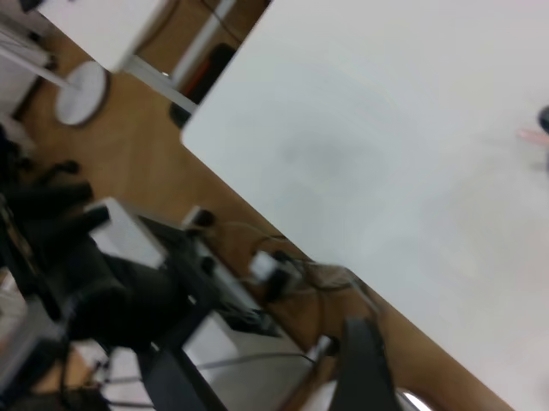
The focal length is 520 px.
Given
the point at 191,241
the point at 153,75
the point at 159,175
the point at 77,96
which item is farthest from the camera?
the point at 77,96

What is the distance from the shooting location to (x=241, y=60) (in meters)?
0.93

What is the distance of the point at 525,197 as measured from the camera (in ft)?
2.01

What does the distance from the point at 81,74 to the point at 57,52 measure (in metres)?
0.36

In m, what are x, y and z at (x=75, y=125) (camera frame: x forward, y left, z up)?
(2.578, 0.952, 0.418)

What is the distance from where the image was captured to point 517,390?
56.1cm

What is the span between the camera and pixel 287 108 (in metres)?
0.84

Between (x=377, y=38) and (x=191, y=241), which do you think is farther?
(x=191, y=241)

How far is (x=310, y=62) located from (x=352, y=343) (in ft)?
2.57

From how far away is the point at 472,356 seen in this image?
1.950 feet

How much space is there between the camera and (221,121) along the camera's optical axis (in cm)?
91.7

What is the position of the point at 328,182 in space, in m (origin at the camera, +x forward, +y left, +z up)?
(0.762, -0.086, 0.040)

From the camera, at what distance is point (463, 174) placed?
660 millimetres

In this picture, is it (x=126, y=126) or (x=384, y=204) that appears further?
(x=126, y=126)

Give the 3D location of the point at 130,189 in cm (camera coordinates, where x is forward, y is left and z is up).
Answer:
(222.6, 59.3, 8.9)

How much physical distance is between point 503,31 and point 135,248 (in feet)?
3.41

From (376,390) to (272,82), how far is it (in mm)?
823

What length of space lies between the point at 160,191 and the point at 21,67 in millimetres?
1275

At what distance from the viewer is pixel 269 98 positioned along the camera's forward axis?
87.0 cm

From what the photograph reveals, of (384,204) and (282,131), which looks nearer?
(384,204)

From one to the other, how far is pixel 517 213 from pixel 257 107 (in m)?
0.45

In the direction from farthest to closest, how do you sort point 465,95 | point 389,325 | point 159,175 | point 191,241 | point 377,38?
point 159,175, point 191,241, point 389,325, point 377,38, point 465,95

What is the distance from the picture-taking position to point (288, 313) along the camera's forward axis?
1.81m
